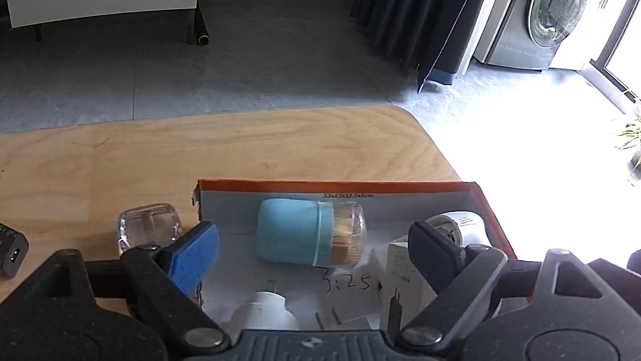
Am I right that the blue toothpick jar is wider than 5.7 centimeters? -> No
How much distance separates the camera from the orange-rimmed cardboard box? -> 26.5 centimeters
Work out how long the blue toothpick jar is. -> 7.1 centimeters
